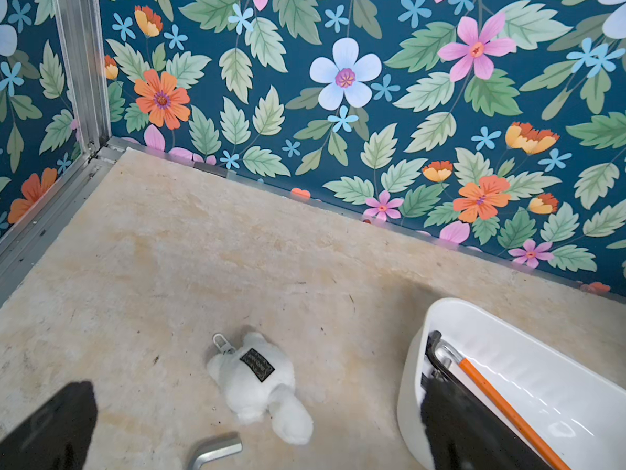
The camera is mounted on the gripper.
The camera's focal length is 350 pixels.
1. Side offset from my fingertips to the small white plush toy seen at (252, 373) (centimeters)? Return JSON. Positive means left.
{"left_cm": 1.3}
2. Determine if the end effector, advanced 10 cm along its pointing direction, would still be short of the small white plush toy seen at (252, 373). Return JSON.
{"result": true}
